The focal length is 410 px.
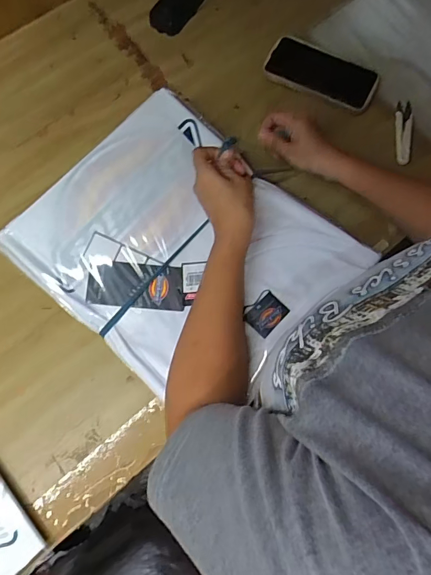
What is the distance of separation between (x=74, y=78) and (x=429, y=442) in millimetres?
628

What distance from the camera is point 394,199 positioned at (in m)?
0.501

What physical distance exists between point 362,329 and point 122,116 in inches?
19.15

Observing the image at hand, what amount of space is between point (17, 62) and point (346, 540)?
27.30 inches

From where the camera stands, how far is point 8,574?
396 millimetres

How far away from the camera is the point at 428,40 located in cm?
58.9

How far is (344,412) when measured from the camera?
192mm

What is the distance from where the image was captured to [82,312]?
0.448m

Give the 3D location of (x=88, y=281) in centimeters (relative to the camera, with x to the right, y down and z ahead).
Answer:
(-14.0, -0.6, 44.9)

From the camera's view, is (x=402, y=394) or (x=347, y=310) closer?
(x=402, y=394)

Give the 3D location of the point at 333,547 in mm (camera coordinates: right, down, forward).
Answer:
(42, 92, 145)

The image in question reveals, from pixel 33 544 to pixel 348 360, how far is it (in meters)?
0.380

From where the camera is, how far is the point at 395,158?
1.822ft

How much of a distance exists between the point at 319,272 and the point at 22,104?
1.557 ft

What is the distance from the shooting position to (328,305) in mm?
299

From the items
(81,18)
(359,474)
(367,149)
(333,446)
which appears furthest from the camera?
(81,18)

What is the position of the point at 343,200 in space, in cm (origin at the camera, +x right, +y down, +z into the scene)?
(17.0, -11.6, 54.2)

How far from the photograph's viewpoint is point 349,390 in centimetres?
20.8

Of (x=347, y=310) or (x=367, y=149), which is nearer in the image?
(x=347, y=310)

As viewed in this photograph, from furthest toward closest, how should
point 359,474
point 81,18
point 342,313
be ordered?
point 81,18, point 342,313, point 359,474

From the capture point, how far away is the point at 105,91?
58.6cm

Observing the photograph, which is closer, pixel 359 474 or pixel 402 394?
pixel 359 474

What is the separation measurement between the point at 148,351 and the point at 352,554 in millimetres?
322
